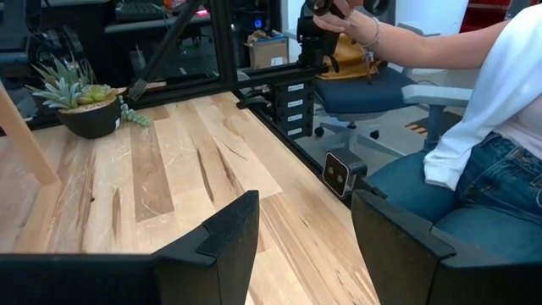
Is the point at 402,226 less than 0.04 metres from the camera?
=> No
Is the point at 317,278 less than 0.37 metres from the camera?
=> Yes
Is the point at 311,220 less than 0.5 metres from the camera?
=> Yes
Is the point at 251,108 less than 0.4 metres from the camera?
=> No
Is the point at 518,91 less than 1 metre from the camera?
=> Yes
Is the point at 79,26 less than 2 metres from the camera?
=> Yes
